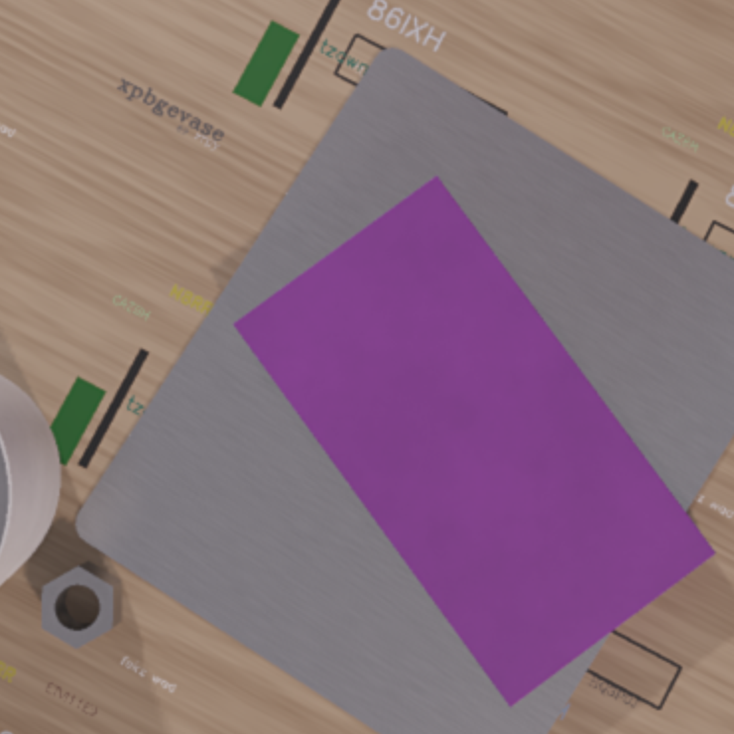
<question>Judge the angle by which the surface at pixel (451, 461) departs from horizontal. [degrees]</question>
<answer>~0°.</answer>
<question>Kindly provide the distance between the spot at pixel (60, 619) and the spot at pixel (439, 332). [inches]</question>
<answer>~10 in.</answer>
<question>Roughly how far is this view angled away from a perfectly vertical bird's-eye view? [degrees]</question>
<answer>~3°.</answer>
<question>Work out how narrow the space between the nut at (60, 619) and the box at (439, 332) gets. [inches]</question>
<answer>~5 in.</answer>
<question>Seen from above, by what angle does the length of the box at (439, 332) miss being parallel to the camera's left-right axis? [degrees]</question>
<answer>~54°.</answer>
